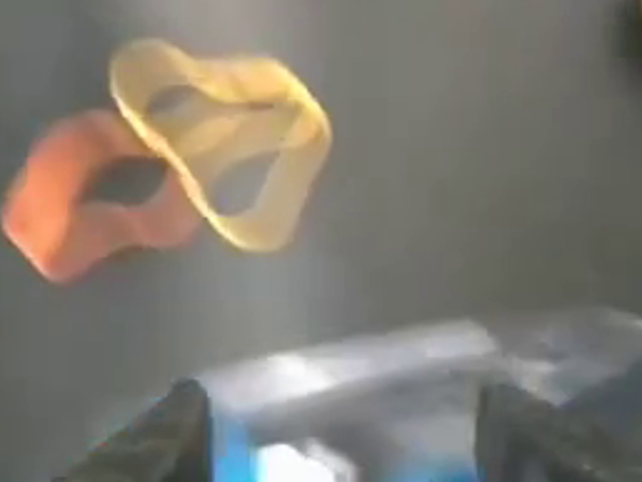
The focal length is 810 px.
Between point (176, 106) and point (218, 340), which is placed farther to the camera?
point (176, 106)

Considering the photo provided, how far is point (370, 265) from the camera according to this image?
1.042 ft

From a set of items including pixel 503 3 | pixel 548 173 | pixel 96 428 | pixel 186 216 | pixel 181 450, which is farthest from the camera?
pixel 503 3

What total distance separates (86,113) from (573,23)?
21.5 cm

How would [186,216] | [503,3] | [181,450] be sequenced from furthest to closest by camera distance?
[503,3] → [186,216] → [181,450]

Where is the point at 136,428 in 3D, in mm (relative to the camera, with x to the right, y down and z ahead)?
(-21, 21, 88)

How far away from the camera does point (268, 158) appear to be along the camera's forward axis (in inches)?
12.84

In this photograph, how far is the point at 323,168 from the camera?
1.077 ft

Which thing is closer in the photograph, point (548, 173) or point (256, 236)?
point (256, 236)

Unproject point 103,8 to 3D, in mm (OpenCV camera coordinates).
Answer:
(-92, -98, 339)

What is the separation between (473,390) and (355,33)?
0.626 feet

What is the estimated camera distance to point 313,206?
0.322 metres

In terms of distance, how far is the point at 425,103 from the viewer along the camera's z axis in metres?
0.344

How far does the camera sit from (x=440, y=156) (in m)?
0.337

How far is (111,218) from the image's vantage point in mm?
309

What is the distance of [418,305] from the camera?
12.39 inches

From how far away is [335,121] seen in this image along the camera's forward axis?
336 mm

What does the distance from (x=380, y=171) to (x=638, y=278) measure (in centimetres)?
11.2

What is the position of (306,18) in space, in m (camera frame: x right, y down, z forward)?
(-0.007, -0.095, 0.351)

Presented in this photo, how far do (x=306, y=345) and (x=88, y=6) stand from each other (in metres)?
0.170

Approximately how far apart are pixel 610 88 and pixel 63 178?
234 mm

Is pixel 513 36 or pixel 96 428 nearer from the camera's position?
pixel 96 428

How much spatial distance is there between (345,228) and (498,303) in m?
0.066
